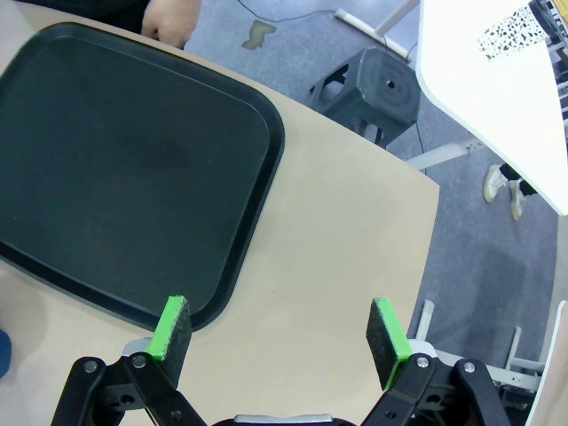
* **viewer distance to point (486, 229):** 1.60 m
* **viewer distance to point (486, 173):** 1.67 m
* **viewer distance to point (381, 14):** 1.49 m
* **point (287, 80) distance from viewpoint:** 1.25 m
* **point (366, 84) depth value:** 0.96 m
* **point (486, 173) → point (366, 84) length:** 1.20 m
